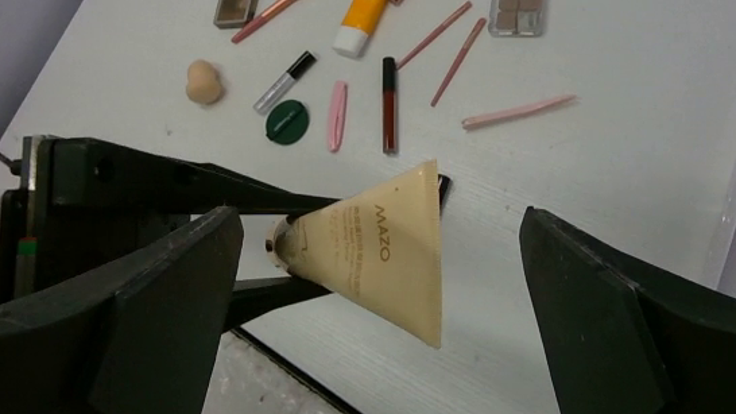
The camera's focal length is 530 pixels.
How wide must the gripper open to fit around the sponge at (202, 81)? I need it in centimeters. Looks like 4.1 centimeters.
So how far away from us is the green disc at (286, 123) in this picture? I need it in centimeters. Looks like 58.0 centimeters.
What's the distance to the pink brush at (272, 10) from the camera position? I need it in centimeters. I'd say 63.6 centimeters.
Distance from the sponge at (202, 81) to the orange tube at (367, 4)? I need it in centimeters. Approximately 20.9 centimeters.
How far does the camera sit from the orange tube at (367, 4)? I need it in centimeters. That's 57.8 centimeters.
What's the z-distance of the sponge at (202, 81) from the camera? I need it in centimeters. That's 61.1 centimeters.
